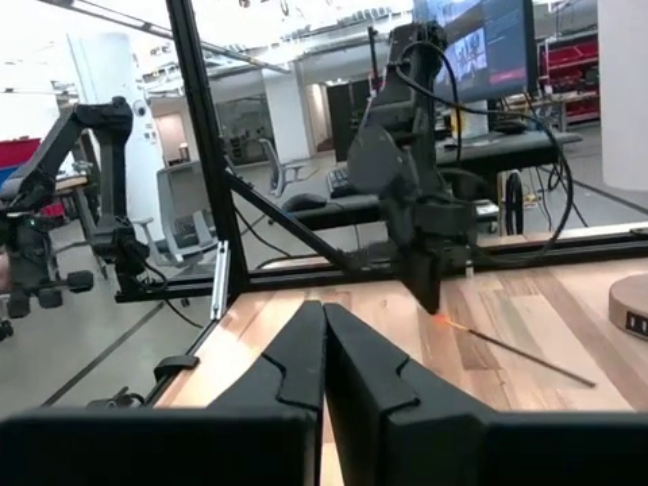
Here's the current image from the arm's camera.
How much distance separates the camera from the brush at x=536, y=359 (meters)?
0.509 m
What's the z-distance of point x=370, y=224 from the camera (meters)?
1.216 m
What's the length of the vector from the brush at x=536, y=359 to point x=81, y=305 (meters)?
3.696 m
Along the viewing direction, how far away is point x=392, y=74 (meters)?
0.603 m
